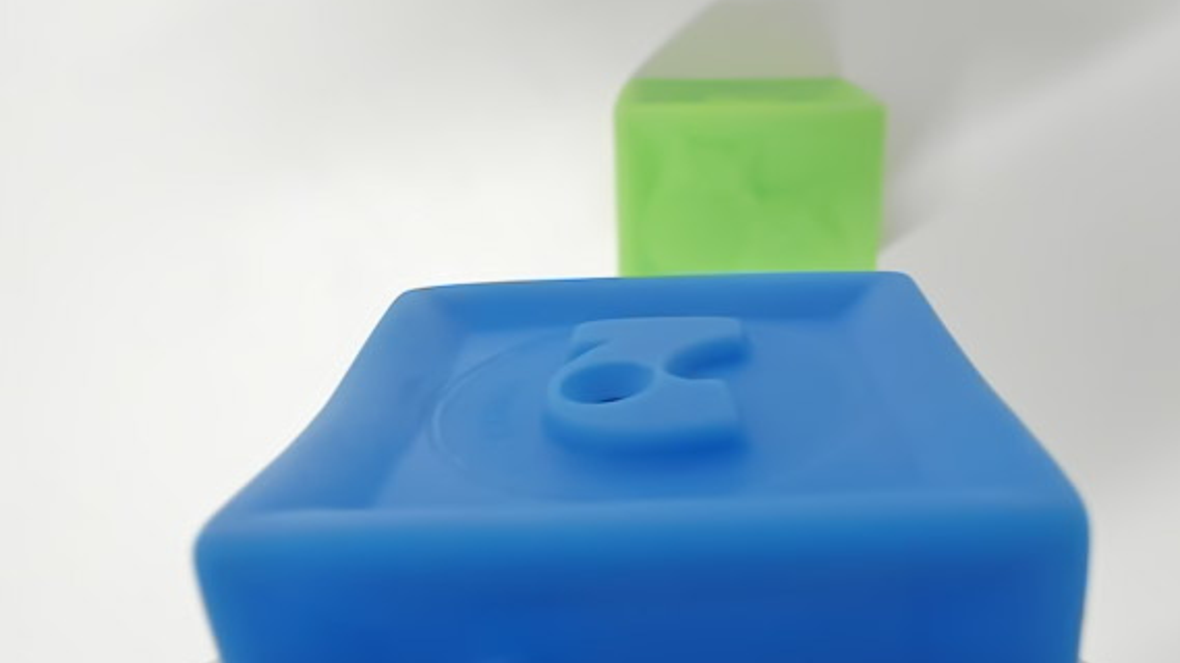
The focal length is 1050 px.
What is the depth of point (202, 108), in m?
0.26
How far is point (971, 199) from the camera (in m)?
0.27
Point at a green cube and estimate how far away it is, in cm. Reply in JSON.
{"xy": [743, 175], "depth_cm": 21.3}
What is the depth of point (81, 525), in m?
0.30
